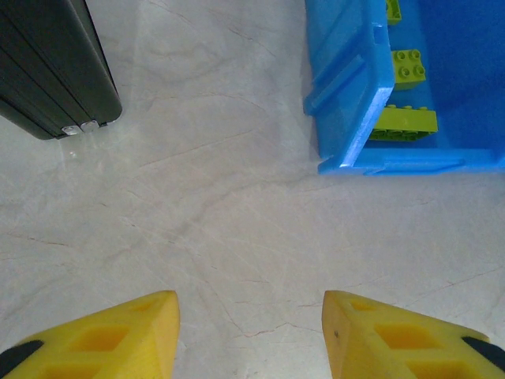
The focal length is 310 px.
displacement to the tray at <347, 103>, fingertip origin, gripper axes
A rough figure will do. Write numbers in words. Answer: Right: three inches, then up: one inch, then forward: six inches
